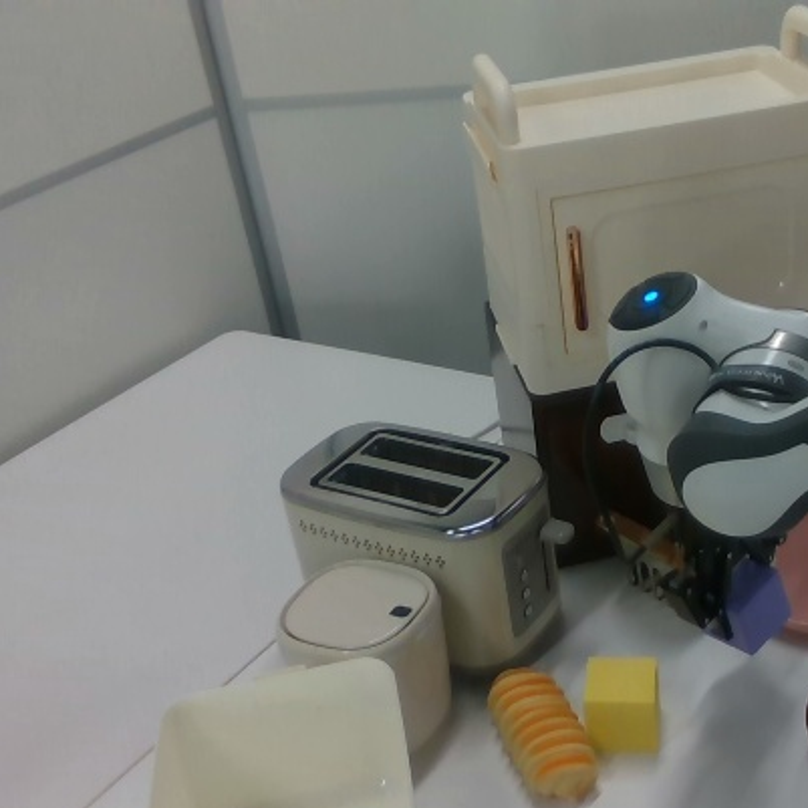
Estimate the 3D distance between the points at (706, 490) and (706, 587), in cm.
26.5
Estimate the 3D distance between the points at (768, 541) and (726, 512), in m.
0.295
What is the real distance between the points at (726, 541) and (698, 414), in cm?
19.4
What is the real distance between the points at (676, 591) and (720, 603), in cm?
5.8
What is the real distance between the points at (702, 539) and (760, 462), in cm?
22.6
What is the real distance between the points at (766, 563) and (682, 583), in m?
0.113
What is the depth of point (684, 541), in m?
1.012
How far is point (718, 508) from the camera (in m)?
0.806
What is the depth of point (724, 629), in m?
1.076
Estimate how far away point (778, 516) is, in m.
0.802
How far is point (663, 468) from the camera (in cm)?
94.0
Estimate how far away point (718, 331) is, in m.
0.855
